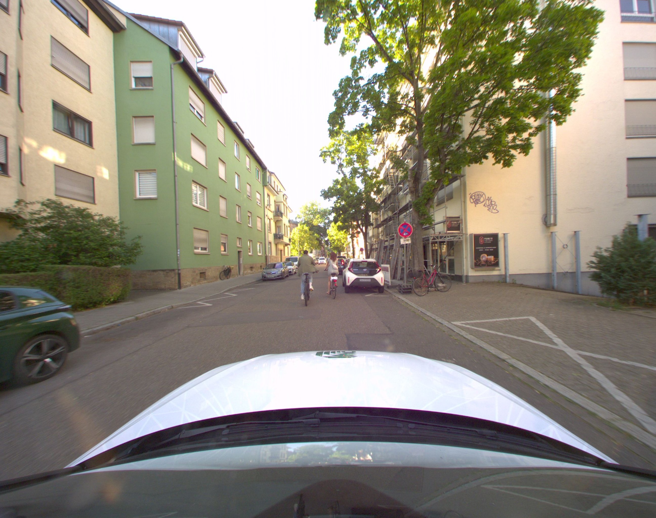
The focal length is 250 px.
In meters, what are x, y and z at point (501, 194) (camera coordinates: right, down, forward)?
(7.99, -2.94, 11.61)

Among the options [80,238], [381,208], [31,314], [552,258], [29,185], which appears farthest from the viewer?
[381,208]

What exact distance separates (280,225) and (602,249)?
36089 mm

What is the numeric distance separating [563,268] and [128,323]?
17.5 meters

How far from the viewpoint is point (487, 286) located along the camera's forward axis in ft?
33.1

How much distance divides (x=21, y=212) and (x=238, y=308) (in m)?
8.09

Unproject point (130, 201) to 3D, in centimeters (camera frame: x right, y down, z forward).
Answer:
(-1104, -302, 1339)

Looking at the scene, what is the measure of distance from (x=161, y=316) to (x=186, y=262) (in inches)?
293

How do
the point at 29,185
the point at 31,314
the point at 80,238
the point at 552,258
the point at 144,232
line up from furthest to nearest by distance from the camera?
1. the point at 144,232
2. the point at 552,258
3. the point at 29,185
4. the point at 80,238
5. the point at 31,314

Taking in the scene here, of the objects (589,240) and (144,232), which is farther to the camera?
(144,232)

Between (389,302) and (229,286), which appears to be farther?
(229,286)

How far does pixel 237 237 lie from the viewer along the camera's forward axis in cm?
2235

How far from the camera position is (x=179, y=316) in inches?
299

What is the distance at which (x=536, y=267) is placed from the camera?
11.6 meters

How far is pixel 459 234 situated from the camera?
1117 centimetres

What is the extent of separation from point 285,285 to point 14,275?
1048 centimetres

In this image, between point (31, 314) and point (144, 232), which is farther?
point (144, 232)

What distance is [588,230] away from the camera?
11.6m

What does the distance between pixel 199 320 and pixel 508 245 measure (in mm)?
12858

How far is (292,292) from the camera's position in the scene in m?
11.6

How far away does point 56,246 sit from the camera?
7.98 meters

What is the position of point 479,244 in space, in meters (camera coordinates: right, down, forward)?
(6.80, -0.59, 11.33)

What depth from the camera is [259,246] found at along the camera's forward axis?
29640mm
